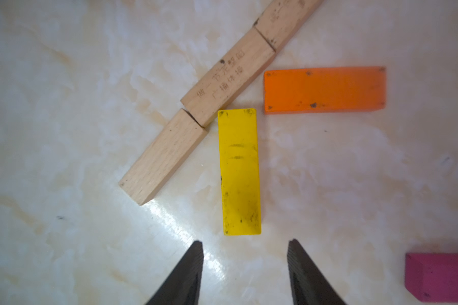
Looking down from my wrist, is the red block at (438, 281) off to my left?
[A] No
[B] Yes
A
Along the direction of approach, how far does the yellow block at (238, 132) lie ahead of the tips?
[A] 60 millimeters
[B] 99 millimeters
A
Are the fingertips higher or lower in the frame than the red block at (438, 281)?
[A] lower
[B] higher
B
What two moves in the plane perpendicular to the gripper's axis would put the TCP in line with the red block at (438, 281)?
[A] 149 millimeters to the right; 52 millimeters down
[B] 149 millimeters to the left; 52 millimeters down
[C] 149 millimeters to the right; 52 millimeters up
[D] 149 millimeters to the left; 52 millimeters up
A
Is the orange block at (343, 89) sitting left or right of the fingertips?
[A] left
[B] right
B
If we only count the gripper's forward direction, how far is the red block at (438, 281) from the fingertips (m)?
0.014 meters
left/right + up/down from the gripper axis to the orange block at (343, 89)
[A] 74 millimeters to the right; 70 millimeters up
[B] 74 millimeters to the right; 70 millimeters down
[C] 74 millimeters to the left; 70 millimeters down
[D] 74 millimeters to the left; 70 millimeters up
A
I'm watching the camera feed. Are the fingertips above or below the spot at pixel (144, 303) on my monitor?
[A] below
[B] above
B
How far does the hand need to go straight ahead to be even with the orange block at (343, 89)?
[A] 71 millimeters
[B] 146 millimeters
A
